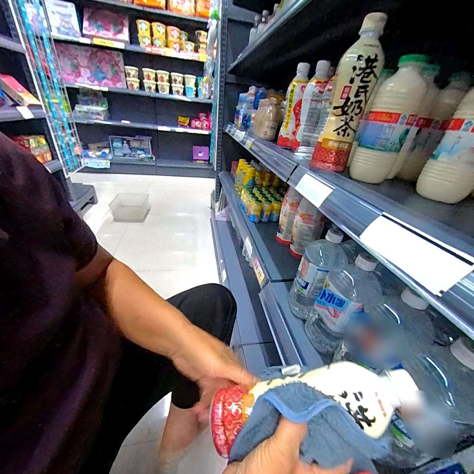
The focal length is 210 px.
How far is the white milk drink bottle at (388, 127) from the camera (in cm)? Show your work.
Opposite edges: (415, 54), (367, 183)
True span: about 22.0 cm
Span in pixels = sqrt((415 - 367)^2 + (183 - 54)^2) = 138 px
Depth = focal length * true span / span in pixels = 210 * 22.0 / 138 = 33.5 cm
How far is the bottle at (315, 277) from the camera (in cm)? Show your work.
Opposite edges: (343, 233), (289, 307)
True span: about 20.7 cm
Span in pixels = sqrt((343 - 289)^2 + (307 - 233)^2) = 92 px
Depth = focal length * true span / span in pixels = 210 * 20.7 / 92 = 47.2 cm
